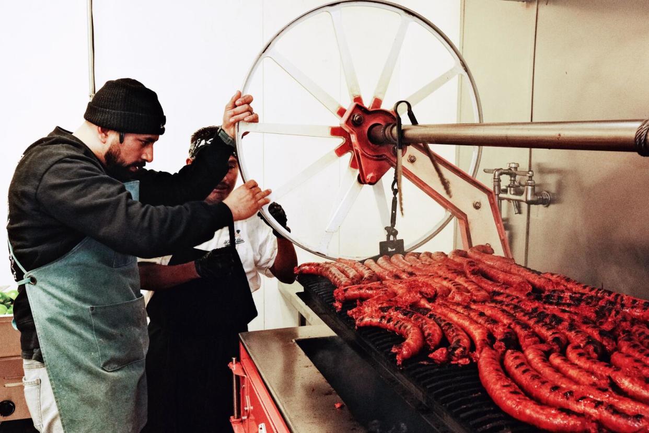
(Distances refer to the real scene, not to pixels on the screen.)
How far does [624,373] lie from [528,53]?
8.28 feet

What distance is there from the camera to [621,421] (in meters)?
1.01

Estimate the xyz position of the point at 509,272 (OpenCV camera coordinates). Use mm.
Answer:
(718, 218, 2055)

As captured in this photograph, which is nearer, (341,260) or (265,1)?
(341,260)

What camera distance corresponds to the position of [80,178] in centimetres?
180

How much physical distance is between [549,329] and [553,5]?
2.29 meters

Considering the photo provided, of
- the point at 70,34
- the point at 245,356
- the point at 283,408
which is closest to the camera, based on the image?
the point at 283,408

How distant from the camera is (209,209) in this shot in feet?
6.57

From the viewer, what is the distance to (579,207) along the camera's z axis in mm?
2941

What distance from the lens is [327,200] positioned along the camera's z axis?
413 cm

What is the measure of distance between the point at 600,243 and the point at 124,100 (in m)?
2.45

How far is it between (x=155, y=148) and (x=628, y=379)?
3319 mm

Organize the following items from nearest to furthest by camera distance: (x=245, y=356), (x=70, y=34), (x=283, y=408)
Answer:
(x=283, y=408)
(x=245, y=356)
(x=70, y=34)

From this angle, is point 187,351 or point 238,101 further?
point 187,351

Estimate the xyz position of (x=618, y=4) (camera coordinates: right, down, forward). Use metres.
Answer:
(1.46, -1.05, 2.61)

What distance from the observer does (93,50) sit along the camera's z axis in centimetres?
361

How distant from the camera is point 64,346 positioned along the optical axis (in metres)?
1.99

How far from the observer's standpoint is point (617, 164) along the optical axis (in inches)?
104

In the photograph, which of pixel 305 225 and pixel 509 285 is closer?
pixel 509 285

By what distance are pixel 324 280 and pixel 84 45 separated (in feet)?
8.47

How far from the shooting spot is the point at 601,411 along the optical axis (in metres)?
1.06

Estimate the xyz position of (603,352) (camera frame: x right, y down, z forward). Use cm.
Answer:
(73, 36, 139)

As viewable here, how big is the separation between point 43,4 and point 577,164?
353cm
